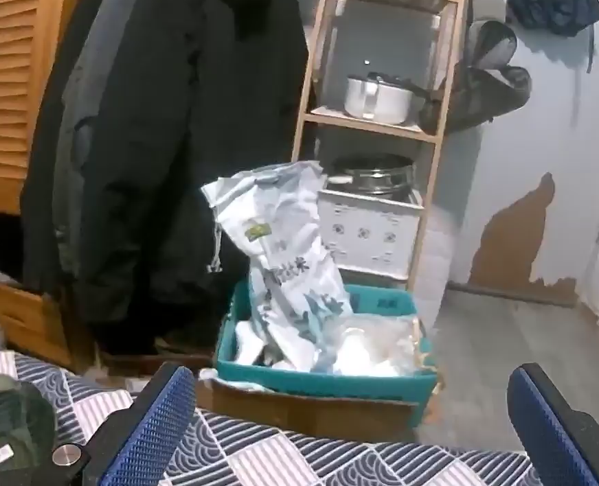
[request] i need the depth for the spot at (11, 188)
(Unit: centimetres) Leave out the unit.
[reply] 80
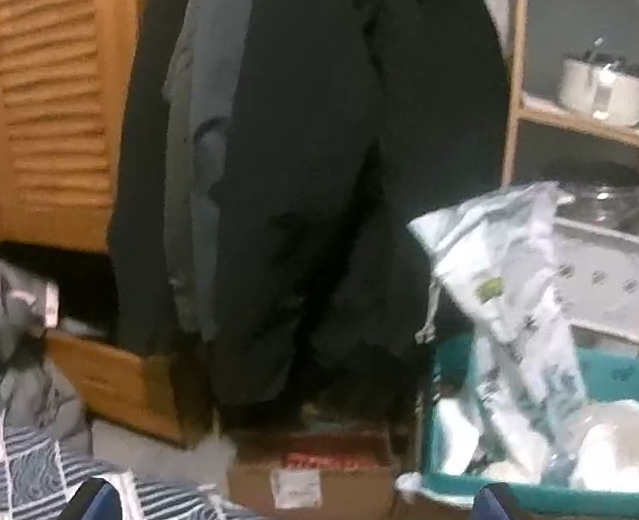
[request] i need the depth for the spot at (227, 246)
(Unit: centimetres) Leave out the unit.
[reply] 60
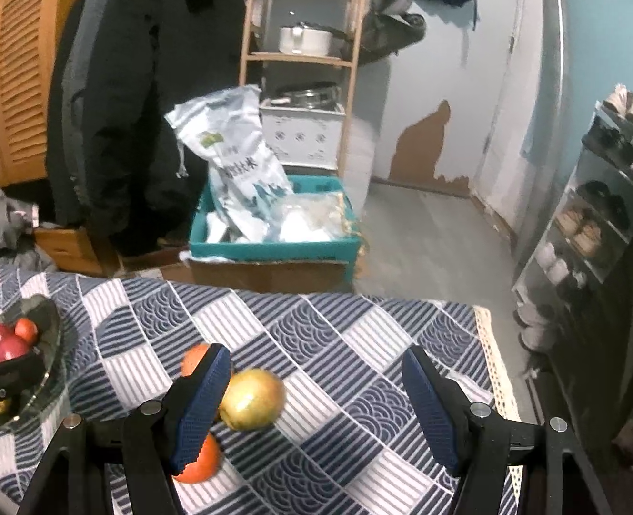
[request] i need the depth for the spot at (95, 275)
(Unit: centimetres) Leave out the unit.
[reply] 83
